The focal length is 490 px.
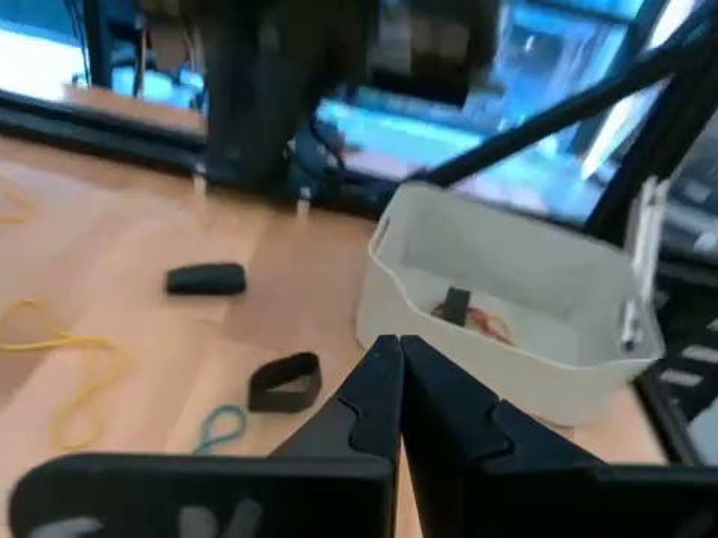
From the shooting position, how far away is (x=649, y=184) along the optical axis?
0.46m

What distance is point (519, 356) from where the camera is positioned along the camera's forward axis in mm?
313

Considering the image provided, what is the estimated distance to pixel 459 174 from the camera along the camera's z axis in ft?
1.55

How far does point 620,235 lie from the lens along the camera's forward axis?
49.1 cm

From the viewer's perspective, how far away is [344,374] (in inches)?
13.35

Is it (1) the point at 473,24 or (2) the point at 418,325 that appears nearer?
(1) the point at 473,24

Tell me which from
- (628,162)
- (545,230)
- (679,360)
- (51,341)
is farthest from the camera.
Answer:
(679,360)

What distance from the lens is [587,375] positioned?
30.7 cm

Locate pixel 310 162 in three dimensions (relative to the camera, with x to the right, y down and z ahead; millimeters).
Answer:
(-54, -116, 526)

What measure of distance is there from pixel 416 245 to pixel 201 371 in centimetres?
22.0

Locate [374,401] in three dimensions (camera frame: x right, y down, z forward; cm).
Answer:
(0.2, 2.0, 7.3)

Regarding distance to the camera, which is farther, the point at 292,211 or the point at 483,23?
the point at 292,211

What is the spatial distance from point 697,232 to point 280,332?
1.74 metres

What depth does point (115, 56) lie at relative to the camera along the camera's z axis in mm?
2107

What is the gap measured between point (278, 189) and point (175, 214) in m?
0.10

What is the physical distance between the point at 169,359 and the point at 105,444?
0.07 meters

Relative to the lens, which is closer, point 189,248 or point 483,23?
point 483,23

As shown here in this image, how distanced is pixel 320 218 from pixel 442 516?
0.43 m

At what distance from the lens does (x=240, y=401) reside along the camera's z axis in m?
0.30

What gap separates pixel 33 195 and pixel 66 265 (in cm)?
11.0

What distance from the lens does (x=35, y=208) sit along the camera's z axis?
1.340 ft

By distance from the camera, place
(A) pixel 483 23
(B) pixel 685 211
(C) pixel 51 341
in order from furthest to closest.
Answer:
(B) pixel 685 211 → (C) pixel 51 341 → (A) pixel 483 23

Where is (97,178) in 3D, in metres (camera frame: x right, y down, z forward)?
(-0.258, -0.089, 0.466)
